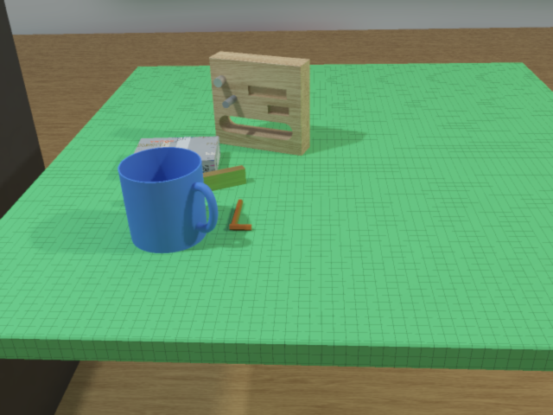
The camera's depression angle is 30°.
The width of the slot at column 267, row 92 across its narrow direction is 15 millimeters.
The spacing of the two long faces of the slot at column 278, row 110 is 14 millimeters.
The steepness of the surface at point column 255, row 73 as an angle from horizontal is 90°.
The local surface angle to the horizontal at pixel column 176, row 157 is 90°.
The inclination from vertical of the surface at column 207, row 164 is 1°.
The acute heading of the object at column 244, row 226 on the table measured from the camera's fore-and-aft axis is 6°.
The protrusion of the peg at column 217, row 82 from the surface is 15 millimeters.
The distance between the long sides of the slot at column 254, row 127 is 27 millimeters.
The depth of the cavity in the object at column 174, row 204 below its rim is 88 millimeters.
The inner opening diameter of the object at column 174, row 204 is 91 millimeters.
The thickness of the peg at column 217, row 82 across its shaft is 14 millimeters.
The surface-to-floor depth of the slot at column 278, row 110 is 10 millimeters.
